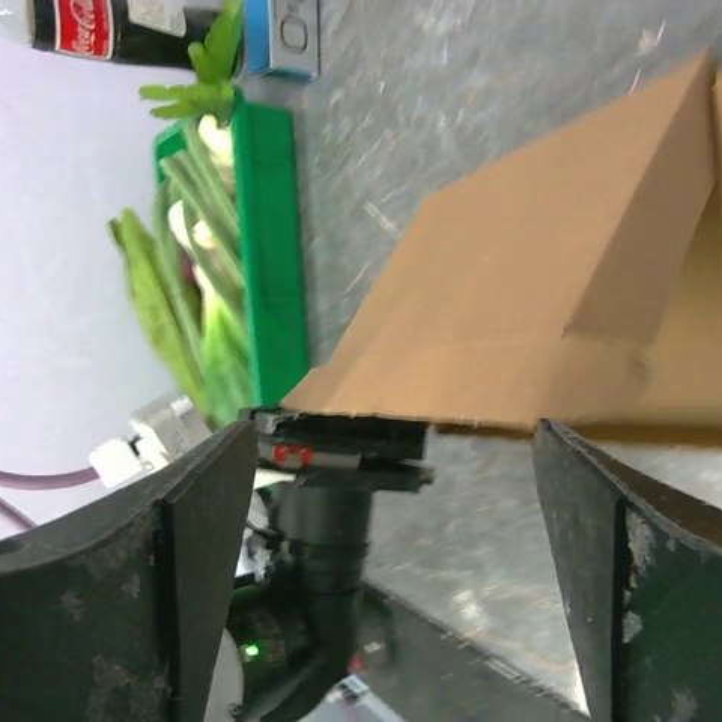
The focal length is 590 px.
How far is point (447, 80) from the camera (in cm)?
37.4
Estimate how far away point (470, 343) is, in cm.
21.1
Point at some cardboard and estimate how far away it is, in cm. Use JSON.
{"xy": [587, 285], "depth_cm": 17.6}
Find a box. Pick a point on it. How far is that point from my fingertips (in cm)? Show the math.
Where the fingertips would meet: at (393, 434), depth ≈ 14.9 cm
Box: at (282, 30), depth ≈ 45.9 cm
Forward = object depth - fingertip depth = 45.9 - 14.9 = 31.0 cm
Right of the fingertips ≈ -9.2 cm
Down from the fingertips ≈ -27.9 cm
Total distance = √(forward² + right² + down²) = √(31.0² + (-9.2)² + (-27.9)²) = 42.7 cm
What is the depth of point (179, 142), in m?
0.63
